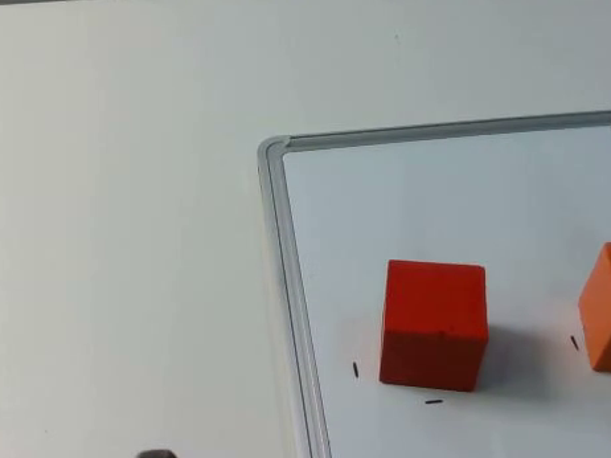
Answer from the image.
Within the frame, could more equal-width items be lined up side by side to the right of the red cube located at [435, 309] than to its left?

no

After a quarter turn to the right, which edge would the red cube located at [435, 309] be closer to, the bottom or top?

bottom

